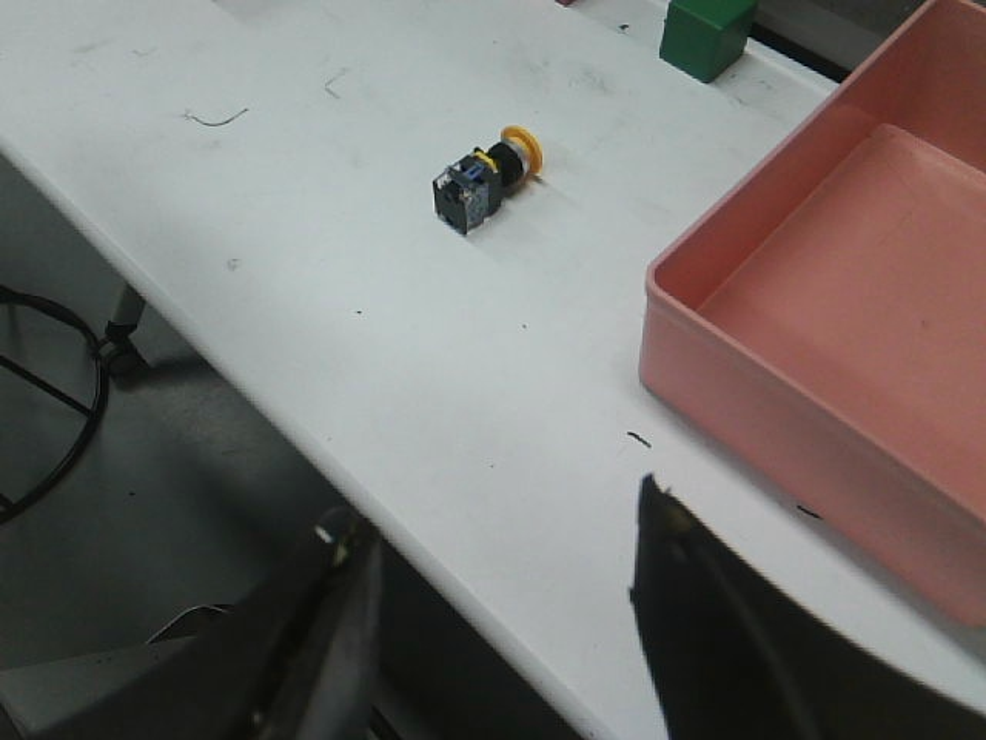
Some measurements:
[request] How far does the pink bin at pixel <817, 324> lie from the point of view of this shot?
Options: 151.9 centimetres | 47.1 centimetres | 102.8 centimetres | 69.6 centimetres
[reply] 47.1 centimetres
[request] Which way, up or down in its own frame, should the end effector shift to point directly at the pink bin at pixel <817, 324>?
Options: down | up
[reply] down
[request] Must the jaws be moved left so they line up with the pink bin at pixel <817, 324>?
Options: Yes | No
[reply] No
